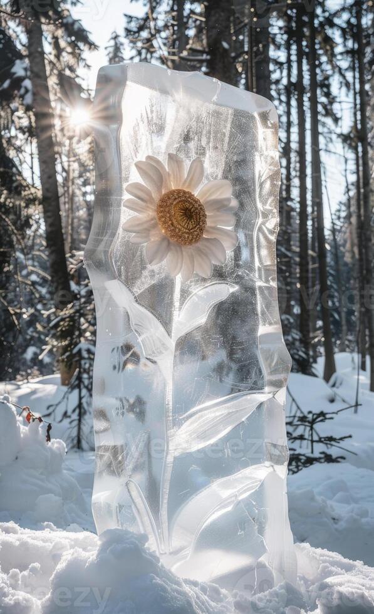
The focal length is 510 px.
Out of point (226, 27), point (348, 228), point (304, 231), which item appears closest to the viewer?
point (226, 27)

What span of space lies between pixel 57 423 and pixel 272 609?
13.6 feet

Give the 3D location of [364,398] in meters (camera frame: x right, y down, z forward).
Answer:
(2.64, 1.36, 7.51)

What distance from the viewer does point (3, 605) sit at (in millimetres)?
1394

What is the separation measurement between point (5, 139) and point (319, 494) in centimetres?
559

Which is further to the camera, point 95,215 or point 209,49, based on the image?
point 209,49

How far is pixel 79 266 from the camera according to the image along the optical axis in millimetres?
5078

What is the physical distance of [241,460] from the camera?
1.97m

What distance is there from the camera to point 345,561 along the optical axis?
6.72ft

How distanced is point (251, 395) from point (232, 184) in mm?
867

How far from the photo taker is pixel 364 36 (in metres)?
9.52

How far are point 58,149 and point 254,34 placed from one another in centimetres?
456

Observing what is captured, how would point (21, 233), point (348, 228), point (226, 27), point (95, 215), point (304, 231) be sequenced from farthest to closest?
point (348, 228) → point (304, 231) → point (21, 233) → point (226, 27) → point (95, 215)

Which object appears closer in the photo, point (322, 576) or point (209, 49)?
point (322, 576)

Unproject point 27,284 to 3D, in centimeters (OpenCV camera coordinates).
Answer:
(-182, -25, 577)

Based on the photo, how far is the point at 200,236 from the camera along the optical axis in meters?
1.98

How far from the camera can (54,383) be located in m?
7.56

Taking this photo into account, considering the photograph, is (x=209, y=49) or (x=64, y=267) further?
(x=64, y=267)

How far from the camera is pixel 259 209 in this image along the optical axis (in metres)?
2.18

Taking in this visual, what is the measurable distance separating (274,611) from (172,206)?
4.62ft

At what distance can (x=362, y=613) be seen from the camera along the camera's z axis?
1.57 m

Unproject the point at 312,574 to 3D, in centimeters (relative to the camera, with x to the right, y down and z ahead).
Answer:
(48, 103, 194)

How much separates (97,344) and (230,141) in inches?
39.0
